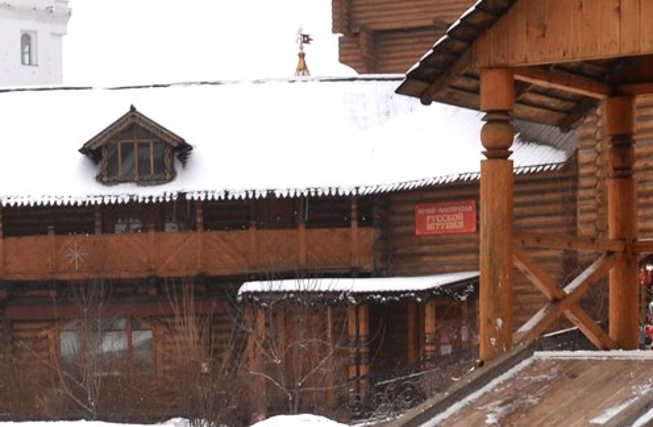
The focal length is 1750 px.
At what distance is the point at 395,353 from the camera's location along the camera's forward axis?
34.0 m

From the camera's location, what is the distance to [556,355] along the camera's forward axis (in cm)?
1098

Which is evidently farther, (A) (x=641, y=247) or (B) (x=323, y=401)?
(B) (x=323, y=401)

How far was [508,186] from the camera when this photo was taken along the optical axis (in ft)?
36.2

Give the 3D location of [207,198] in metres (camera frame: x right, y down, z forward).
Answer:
(-2.32, -0.30, 34.14)

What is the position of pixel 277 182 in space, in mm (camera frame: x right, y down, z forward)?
(-959, -597, 34032)

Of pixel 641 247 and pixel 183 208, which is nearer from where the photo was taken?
pixel 641 247

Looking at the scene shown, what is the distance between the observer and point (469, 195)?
3304cm

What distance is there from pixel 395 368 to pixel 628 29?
22716 mm

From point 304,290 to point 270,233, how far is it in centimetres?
198

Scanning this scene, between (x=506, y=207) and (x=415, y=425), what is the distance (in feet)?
5.13

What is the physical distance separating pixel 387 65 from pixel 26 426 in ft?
79.5

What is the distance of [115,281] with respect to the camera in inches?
1339

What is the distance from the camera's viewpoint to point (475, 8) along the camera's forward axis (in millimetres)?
10992

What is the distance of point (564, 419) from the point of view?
9.73 metres

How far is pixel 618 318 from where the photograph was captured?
12329mm

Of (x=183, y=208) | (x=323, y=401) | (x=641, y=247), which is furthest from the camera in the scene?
(x=183, y=208)

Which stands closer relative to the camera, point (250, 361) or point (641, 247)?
point (641, 247)

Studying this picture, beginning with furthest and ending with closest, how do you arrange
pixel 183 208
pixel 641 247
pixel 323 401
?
1. pixel 183 208
2. pixel 323 401
3. pixel 641 247

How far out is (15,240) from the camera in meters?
34.0

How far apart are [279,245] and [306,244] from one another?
514 mm

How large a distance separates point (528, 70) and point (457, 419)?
239 cm

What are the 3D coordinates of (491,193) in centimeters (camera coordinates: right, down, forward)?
(103, -12, 1109)
